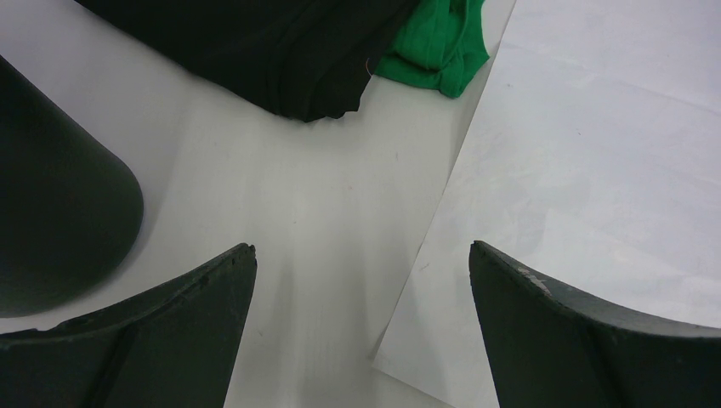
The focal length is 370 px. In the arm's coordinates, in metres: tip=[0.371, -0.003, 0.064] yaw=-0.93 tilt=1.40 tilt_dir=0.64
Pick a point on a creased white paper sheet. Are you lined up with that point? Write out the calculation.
Creased white paper sheet: at (584, 187)
Going straight down, the gripper lands at: (361, 288)
Offset right in the picture ≈ 0.138 m
Offset up in the picture ≈ 0.063 m
Picture right, in the arm's axes = (cos(yaw), sin(yaw)) = (cos(-0.93), sin(-0.93)) = (0.598, -0.802)
Picture up, in the arm's axes = (-sin(yaw), cos(yaw)) = (0.802, 0.598)
Move = offset right · picture right + offset up · picture up = 0.138 · (0.598, -0.802) + 0.063 · (0.802, 0.598) = (0.133, -0.073) m
New position = tip + move = (0.371, -0.003) + (0.133, -0.073) = (0.504, -0.076) m
Length of the move = √(0.133² + (-0.073)²) = 0.152 m
Lined up (within 0.02 m)? 0.152 ≥ 0.02, so no
